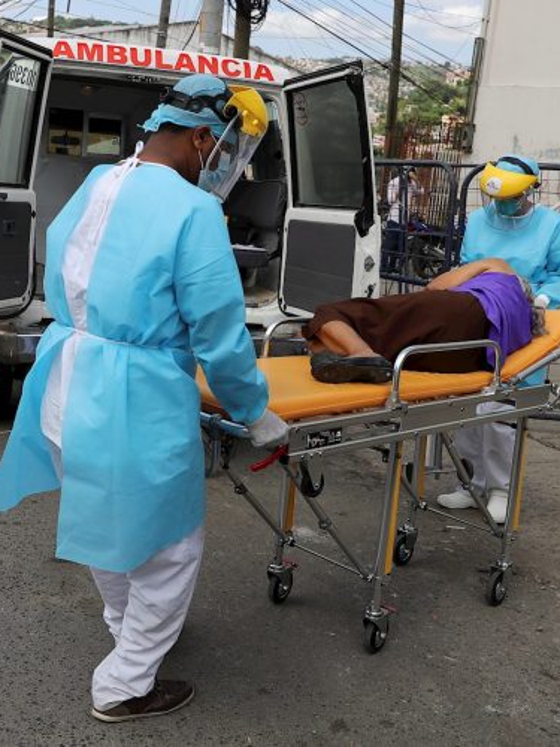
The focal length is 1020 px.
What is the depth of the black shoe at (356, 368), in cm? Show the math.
Edge pixels: (310, 367), (392, 373)
True size across the view: about 28.2 cm
Apparent size = sqrt((392 - 310)^2 + (373 - 367)^2) = 82 px
Distance from the camera = focal length * true size / apparent size = 1020 * 28.2 / 82 = 350.8 cm
